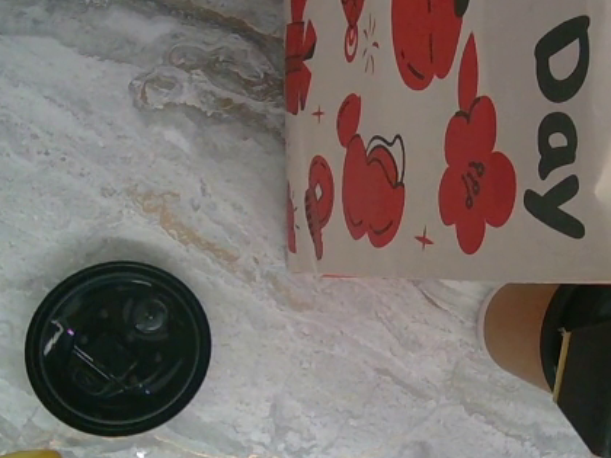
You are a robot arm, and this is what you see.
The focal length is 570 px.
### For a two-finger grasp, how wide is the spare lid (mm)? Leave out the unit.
90

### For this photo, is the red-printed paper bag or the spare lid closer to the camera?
red-printed paper bag

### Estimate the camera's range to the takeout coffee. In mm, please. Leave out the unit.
341

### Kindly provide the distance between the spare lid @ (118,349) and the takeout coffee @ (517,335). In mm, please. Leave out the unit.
228

